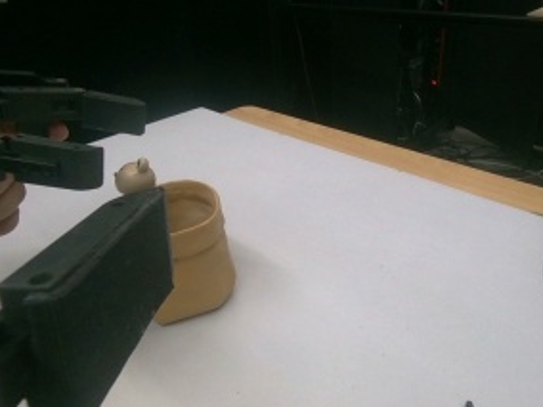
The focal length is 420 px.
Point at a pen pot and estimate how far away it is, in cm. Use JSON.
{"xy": [199, 249], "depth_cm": 27.0}
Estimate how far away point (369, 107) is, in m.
1.67
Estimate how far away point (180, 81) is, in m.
1.37
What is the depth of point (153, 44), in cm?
126.0
